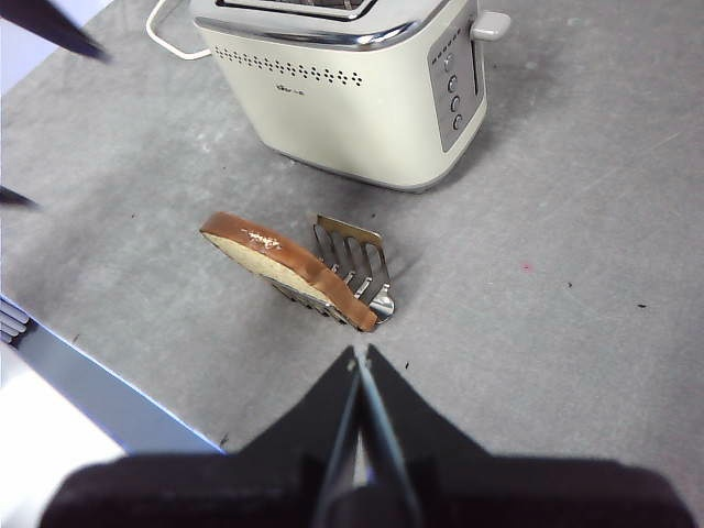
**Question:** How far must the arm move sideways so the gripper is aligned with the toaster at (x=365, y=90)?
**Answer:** Right by 0.4 cm

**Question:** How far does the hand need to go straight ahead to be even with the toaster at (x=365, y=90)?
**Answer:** Around 30.8 cm

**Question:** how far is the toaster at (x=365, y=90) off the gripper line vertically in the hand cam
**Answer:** Up by 5.7 cm

